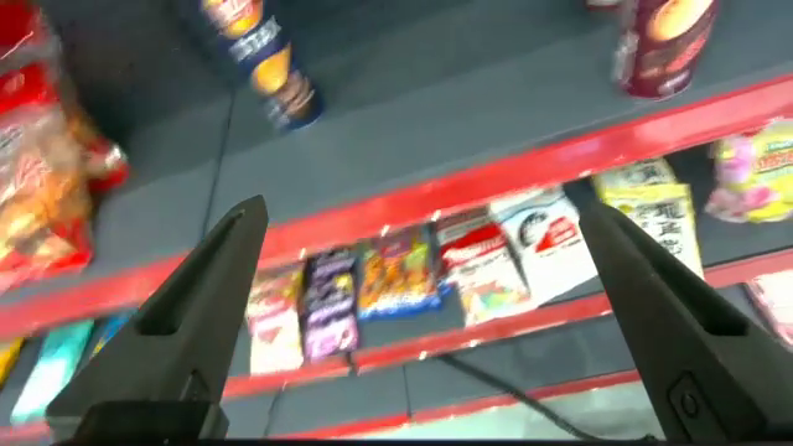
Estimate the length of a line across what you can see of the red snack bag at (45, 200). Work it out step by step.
True size ≈ 25.6 cm
Endpoints: (45, 74), (45, 275)
Size in the image = 275 − 74 = 201 px
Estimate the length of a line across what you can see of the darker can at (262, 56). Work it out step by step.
True size ≈ 6.3 cm
Endpoints: (241, 70), (289, 41)
Size in the image = √((289 − 241)² + (70 − 41)²) = 56 px
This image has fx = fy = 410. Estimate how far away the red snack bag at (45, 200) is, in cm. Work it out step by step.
Depth = focal length × true size ÷ size in the image = 410 × 25.6 ÷ 201 = 52.2 cm
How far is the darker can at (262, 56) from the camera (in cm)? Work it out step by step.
Depth = focal length × true size ÷ size in the image = 410 × 6.3 ÷ 56 = 46.1 cm
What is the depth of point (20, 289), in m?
0.53
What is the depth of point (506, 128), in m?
0.41
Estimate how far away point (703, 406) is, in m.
0.08
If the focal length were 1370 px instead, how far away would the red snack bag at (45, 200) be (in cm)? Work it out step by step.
Depth = focal length × true size ÷ size in the image = 1370 × 25.6 ÷ 201 = 174.5 cm
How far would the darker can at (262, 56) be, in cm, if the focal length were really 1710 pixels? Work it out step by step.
Depth = focal length × true size ÷ size in the image = 1710 × 6.3 ÷ 56 = 192.4 cm
